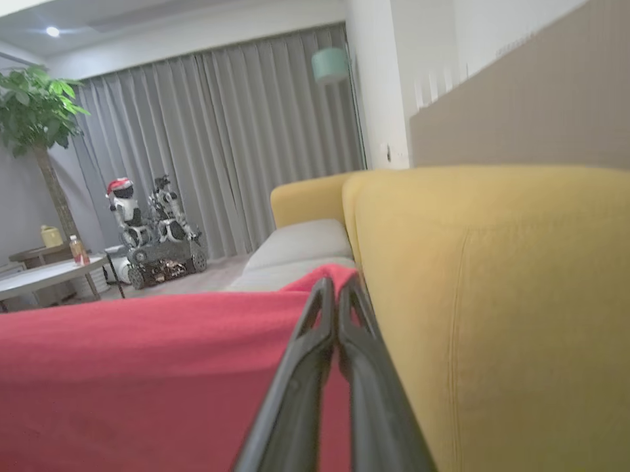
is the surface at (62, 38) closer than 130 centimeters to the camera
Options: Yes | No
No
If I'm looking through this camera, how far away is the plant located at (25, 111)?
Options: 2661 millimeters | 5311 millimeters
2661 millimeters
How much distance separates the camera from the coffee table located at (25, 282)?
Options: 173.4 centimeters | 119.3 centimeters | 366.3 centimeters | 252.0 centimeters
173.4 centimeters
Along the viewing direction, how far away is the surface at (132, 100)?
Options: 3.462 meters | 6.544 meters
3.462 meters
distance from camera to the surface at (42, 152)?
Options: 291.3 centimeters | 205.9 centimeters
291.3 centimeters
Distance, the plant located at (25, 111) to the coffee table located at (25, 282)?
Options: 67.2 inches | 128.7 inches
67.2 inches
